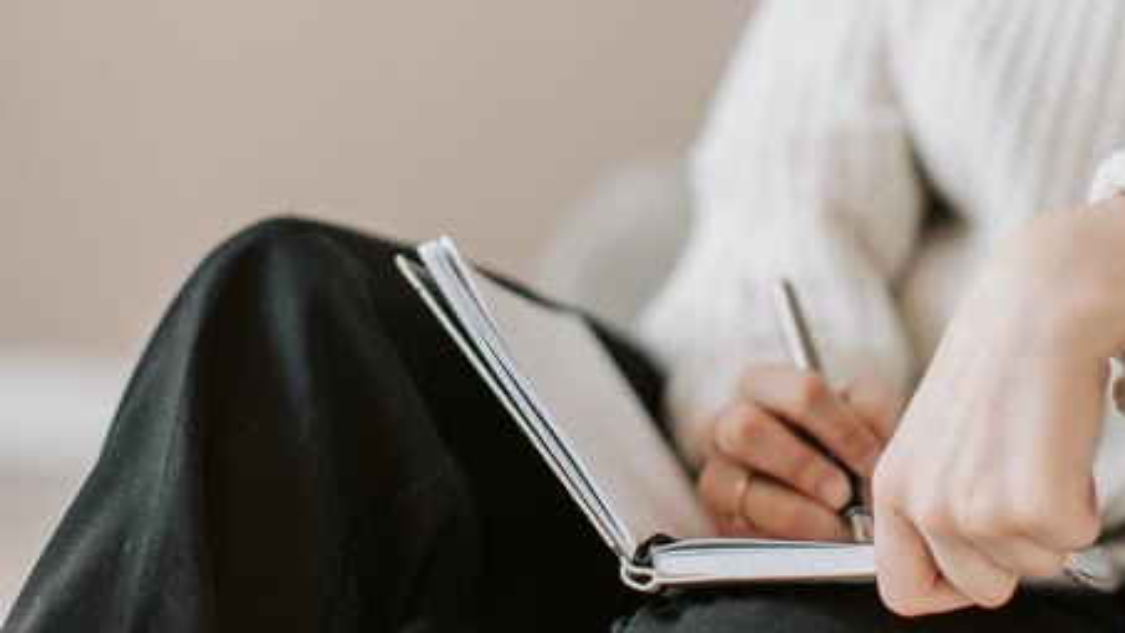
checking depth order, the silver pen or pixel column 907, row 279 nearer the camera? Answer in a sentence. The silver pen is nearer.
Let me know whether pixel column 768, row 100 is farther from the camera than 200 cm. True or false? False.
the depth at the open notebook? Tell me briefly. Depth: 68.3 cm.
Is it more than 30 cm from the camera to pixel column 63, row 564? True or false? True.
Need depth of pixel column 530, row 599 from the camera. Tell me briefly. Roughly 78.0 cm from the viewpoint.
